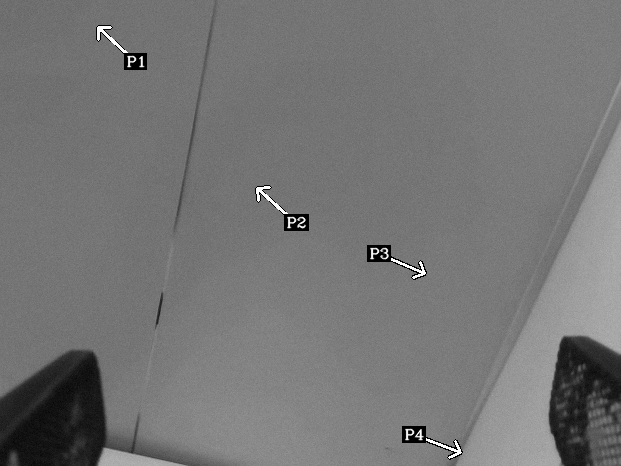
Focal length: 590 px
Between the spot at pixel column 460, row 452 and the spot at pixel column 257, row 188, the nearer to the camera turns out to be the spot at pixel column 257, row 188.
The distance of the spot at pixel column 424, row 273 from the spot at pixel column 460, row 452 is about 27.4 cm.
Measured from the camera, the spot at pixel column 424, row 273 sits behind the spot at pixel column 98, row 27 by 11.8 cm.
